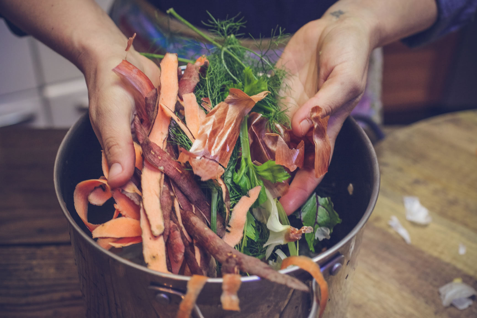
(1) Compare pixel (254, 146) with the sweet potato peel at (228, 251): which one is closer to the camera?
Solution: sweet potato peel at (228, 251)
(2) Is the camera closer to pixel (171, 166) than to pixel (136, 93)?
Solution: yes
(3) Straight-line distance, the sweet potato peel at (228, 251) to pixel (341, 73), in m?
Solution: 0.241
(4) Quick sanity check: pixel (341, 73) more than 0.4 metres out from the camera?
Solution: yes
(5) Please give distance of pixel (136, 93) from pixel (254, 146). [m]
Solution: 0.128
